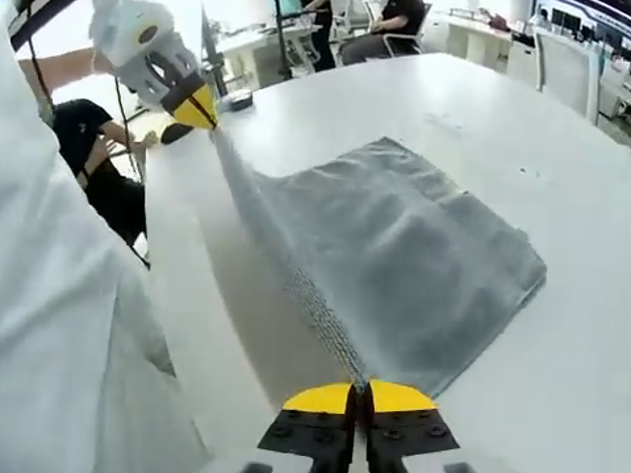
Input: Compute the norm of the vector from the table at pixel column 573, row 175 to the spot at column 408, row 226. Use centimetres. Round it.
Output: Just about 41 cm.
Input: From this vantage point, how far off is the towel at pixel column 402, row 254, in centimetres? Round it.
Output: Roughly 29 cm from the viewpoint.
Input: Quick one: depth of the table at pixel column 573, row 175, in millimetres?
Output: Depth: 355 mm.
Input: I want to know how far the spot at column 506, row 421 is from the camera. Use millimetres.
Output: 164 mm.
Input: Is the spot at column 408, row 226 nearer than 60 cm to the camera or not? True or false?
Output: true
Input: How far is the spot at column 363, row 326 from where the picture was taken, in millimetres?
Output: Depth: 251 mm.
